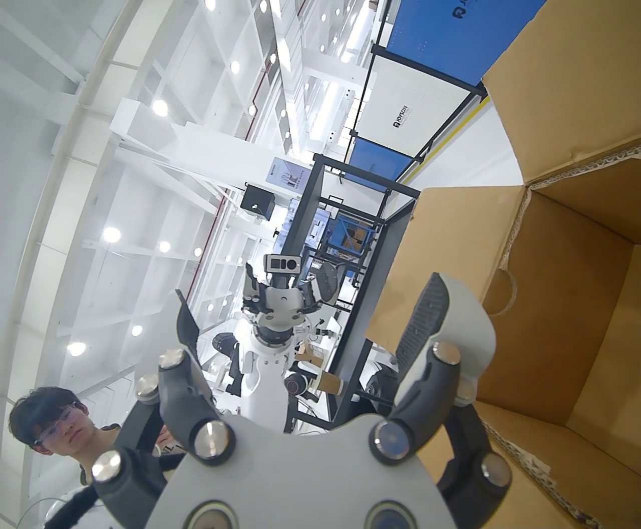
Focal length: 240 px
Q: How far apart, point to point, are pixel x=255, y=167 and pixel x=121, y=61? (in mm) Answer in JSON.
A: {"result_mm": 1989}
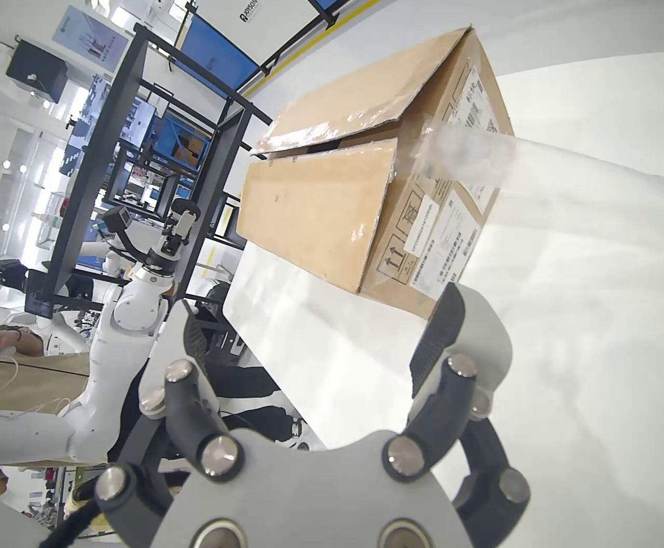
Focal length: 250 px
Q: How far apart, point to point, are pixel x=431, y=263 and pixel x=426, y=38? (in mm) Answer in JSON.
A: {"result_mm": 1833}
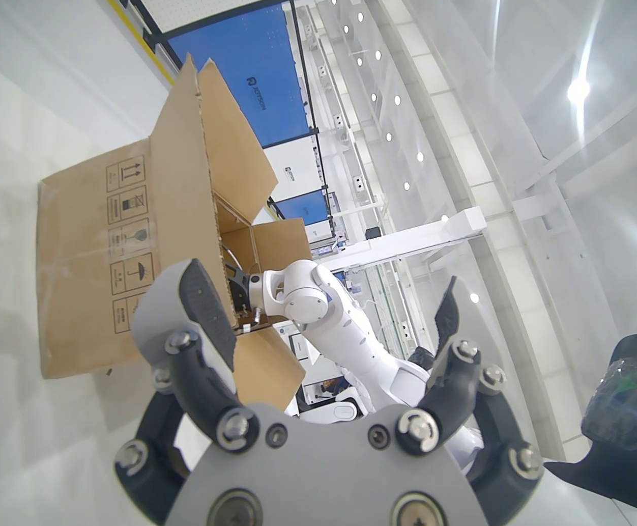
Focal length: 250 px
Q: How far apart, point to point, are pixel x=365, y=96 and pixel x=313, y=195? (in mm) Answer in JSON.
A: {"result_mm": 4665}
